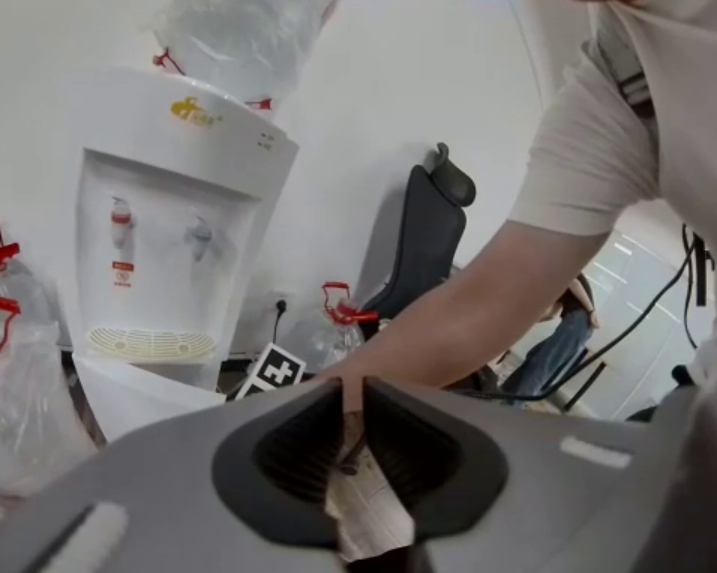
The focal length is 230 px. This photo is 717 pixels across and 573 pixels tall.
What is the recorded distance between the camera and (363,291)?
99.5 cm

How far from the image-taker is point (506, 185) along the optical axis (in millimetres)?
1265

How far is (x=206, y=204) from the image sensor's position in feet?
0.868

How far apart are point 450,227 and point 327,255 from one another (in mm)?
559

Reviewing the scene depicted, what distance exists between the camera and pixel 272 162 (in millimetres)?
275

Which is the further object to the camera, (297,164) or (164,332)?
(297,164)

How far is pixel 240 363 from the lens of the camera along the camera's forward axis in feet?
2.684

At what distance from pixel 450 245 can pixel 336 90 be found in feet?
2.517

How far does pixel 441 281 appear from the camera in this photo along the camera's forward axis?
101.3cm

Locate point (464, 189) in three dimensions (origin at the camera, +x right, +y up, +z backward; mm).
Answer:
(471, 423, -900)

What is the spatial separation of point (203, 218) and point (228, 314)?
180 mm

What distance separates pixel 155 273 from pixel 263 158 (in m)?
0.245

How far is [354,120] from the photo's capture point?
1.897 ft

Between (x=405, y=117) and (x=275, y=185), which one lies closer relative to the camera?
(x=275, y=185)

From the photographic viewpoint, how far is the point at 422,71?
0.580 m

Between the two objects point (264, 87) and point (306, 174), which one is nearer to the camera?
point (264, 87)

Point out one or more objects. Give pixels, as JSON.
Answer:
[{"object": "white water dispenser", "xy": [177, 234]}]

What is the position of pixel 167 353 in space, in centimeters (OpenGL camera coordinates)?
(-32.8, -12.1, -31.4)
